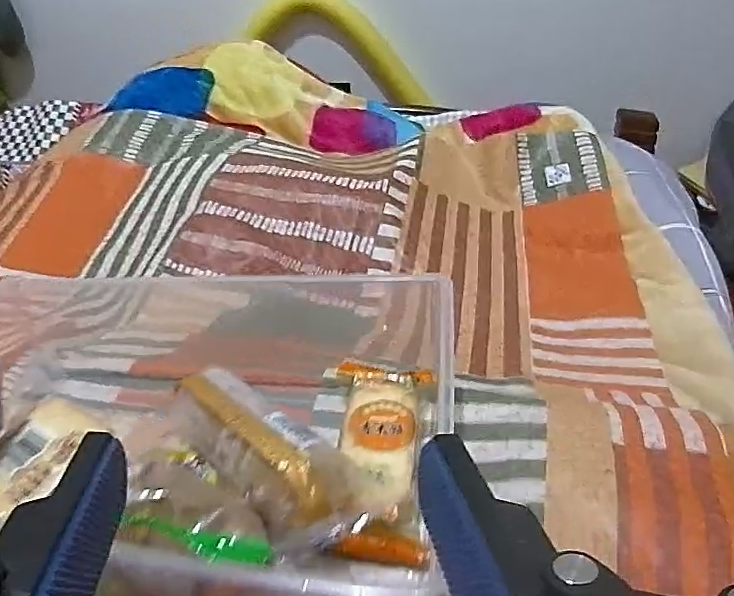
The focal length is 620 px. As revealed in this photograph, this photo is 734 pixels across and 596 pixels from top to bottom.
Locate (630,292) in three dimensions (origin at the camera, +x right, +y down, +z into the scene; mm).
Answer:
(226, -5, 495)

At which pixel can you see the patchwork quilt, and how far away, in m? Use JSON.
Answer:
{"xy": [577, 256], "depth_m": 0.549}

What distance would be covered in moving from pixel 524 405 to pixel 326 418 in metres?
0.104

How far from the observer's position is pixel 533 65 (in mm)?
1463

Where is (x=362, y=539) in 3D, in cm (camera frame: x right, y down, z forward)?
(0.0, 9.4, 22.8)

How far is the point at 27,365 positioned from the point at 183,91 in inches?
21.03

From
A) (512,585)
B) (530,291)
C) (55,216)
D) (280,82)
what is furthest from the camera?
(280,82)

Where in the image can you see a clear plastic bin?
(227, 286)

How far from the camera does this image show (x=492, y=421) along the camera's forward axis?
308 mm

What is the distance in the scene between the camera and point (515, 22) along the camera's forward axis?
4.591 feet

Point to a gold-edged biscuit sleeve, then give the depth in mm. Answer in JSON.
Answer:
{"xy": [252, 441], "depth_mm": 245}

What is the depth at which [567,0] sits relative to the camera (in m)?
1.340

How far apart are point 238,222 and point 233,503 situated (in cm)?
39.9

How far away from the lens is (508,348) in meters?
0.455

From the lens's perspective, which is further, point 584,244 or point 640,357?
point 584,244

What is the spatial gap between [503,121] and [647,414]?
45.5 cm

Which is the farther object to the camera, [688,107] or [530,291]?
[688,107]

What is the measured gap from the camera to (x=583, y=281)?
0.520 meters

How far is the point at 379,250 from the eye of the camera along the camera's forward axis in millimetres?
567

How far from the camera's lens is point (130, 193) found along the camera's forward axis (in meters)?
0.645
